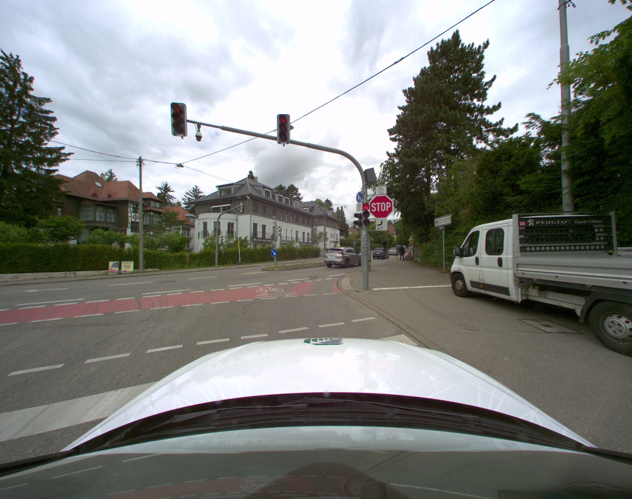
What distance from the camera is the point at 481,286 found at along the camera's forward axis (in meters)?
6.21

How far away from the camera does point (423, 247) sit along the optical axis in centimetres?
1776

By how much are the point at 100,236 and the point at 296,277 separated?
32296 millimetres

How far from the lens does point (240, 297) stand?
302 inches

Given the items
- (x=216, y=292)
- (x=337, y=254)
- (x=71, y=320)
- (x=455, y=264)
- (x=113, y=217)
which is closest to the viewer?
(x=71, y=320)

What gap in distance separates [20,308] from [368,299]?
987 cm

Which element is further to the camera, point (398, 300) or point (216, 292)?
point (216, 292)

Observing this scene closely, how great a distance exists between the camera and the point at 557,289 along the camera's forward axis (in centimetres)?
445

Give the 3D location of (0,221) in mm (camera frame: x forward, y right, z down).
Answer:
(25729, -33351, -2954)

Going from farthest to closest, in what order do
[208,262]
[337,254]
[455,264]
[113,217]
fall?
[113,217] → [208,262] → [337,254] → [455,264]

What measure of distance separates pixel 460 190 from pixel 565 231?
7.72 m

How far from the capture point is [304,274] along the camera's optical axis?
561 inches

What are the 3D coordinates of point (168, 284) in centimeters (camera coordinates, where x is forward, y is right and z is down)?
(1143, -703, 163)

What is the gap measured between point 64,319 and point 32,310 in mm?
2214

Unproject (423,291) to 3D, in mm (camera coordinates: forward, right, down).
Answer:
(8250, 3738, 1443)

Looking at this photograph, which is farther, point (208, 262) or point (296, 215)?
point (296, 215)

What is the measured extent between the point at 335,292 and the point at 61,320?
23.5 ft

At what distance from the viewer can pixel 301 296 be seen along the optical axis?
7743mm

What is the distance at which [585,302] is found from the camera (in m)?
3.63

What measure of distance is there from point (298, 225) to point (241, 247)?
18.0 metres

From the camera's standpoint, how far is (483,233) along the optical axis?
6.16 meters

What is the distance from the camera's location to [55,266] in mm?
19151

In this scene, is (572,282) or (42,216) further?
(42,216)
